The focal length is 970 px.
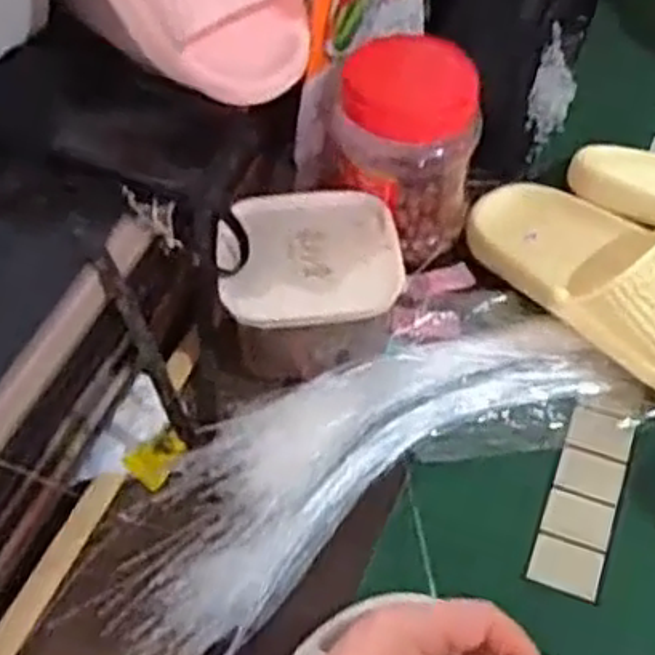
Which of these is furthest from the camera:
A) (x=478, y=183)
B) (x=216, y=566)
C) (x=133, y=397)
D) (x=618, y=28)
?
(x=618, y=28)

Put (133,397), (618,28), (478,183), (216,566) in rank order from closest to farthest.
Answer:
(216,566), (133,397), (478,183), (618,28)

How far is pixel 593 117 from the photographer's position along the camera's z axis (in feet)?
2.47

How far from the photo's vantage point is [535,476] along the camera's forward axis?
57.0 centimetres

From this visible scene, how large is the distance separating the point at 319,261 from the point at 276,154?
0.13m

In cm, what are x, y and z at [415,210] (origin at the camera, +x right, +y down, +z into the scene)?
(6.0, -8.0, 65.7)

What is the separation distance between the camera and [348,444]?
0.56 meters

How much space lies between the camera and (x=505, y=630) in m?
0.42

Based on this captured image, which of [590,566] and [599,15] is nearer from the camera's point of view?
[590,566]

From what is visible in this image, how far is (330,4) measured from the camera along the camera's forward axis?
0.58m

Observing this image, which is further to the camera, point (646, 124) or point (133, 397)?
point (646, 124)

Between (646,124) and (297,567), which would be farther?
(646,124)

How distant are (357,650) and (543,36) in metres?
0.51

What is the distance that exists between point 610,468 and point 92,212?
1.108 ft

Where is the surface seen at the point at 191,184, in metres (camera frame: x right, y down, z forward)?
(-0.080, -0.084, 0.579)

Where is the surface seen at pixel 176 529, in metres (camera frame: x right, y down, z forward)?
(-0.081, 0.109, 0.542)

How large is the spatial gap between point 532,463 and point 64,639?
0.27 meters

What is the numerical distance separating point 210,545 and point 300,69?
0.28 m

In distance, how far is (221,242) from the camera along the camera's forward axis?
602 millimetres

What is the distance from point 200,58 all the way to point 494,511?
1.004 ft

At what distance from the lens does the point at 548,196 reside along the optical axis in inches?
26.55

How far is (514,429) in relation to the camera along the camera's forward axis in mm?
582

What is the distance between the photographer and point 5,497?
1.595 feet
